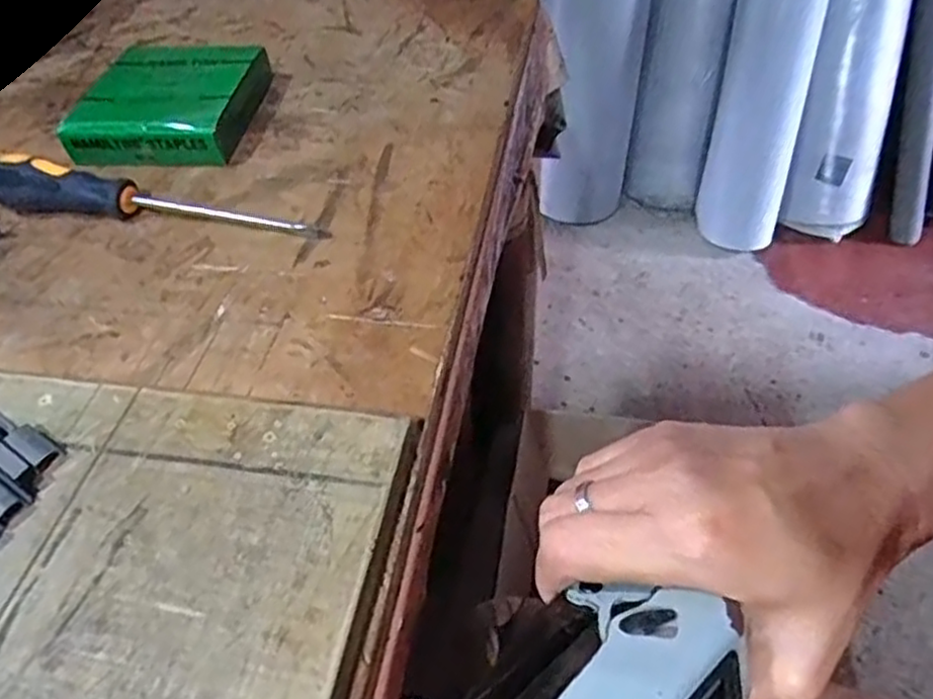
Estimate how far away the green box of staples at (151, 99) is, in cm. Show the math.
Endpoints: (73, 107), (259, 107)
Real size ≈ 13.9 cm
Size in pixels = 259 - 73 = 186 px
Focal length ≈ 720 px
Distance from the camera = focal length × real size / size in pixels = 720 × 13.9 / 186 = 53.8 cm
